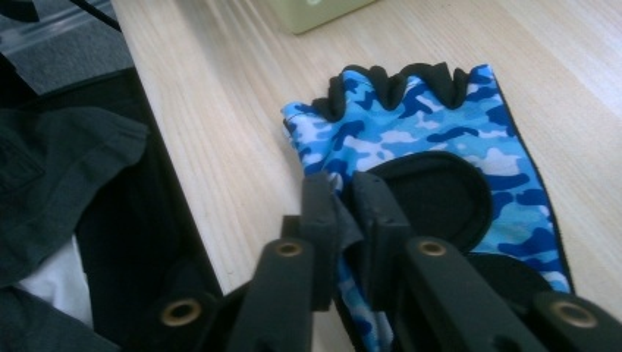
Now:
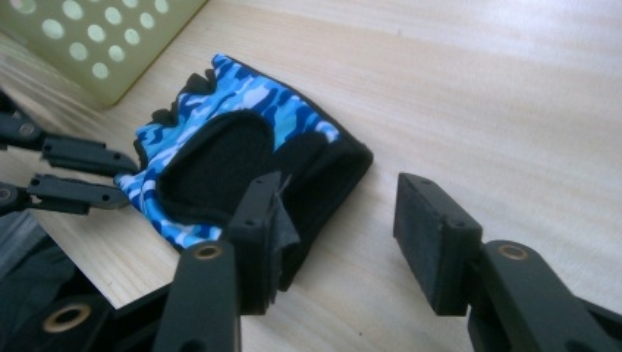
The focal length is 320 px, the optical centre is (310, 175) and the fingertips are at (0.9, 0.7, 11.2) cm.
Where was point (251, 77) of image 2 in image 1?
[506, 130]
